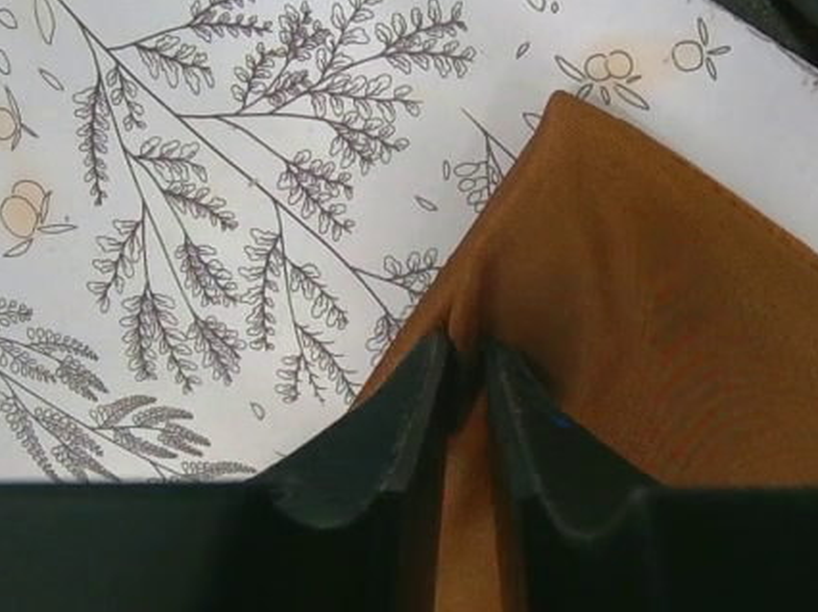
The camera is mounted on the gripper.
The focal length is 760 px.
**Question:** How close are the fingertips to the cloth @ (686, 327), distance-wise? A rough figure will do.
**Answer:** Roughly 43 mm

